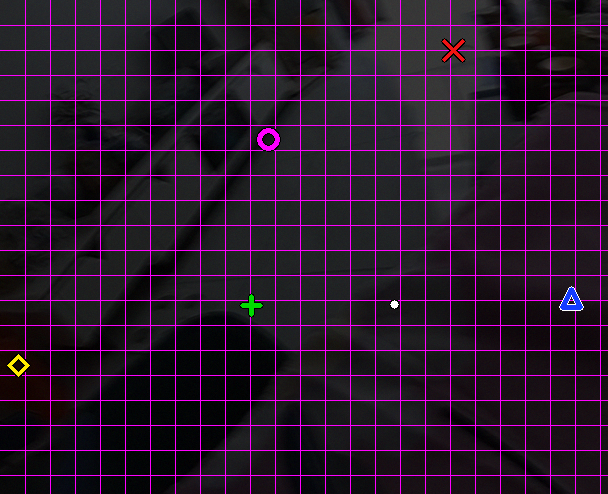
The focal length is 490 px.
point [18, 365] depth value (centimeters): 136
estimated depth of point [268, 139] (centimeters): 257
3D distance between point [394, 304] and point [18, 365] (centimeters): 154
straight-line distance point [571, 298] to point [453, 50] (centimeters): 273
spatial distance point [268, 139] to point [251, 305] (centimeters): 130
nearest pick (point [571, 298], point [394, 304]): point [571, 298]
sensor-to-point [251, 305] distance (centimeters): 152
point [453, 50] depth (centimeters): 254
